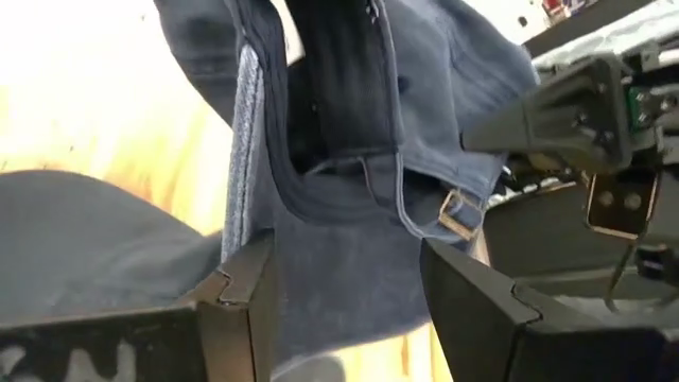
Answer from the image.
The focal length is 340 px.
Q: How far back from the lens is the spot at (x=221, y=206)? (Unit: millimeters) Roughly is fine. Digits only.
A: 295
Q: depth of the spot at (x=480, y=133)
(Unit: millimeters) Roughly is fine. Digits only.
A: 190
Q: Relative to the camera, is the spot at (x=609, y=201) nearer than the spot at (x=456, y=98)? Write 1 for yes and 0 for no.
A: 0
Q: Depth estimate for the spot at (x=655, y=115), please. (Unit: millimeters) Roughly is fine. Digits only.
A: 173
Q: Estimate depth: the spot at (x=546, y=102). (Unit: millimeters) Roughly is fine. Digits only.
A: 188
